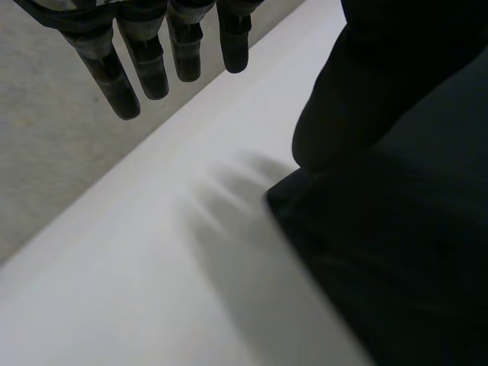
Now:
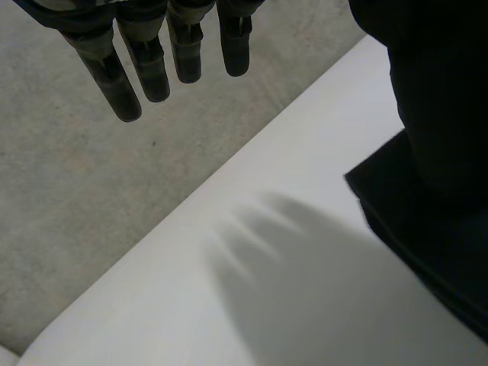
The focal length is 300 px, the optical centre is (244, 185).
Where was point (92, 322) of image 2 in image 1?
[42, 262]
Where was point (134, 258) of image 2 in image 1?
[80, 207]
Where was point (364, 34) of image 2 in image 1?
[303, 1]
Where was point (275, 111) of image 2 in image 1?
[215, 72]
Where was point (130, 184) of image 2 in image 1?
[73, 138]
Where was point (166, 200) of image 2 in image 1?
[110, 154]
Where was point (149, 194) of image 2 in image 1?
[93, 148]
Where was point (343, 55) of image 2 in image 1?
[282, 20]
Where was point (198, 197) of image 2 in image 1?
[140, 152]
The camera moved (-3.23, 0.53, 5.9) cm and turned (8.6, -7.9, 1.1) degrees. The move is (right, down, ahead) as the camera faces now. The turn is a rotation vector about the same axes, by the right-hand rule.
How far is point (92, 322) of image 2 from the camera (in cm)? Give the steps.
Match in image 1: (42, 262)
Lens distortion: small
With the camera's turn undone = (42, 262) rotated by (-8.6, 7.9, -1.1) degrees = (91, 307)
Disparity in y = 307 - 322 = -15 px
Pixels from centre = 307 - 185 = 122 px
Depth = (focal length * move down - pixels from centre * move ahead) / disparity = (300 * 0.53 - 122 * 5.9) / (-15) = (159 - 719.8) / (-15) = -560.8 / (-15) = 37.4 cm
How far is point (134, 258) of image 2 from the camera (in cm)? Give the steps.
Match in image 1: (80, 207)
Lens distortion: small
With the camera's turn undone = (80, 207) rotated by (-8.6, 7.9, -1.1) degrees = (128, 253)
Disparity in x = 128 - 134 = -6 px, too small to triangulate
Depth by eye ≈ 44.1 cm
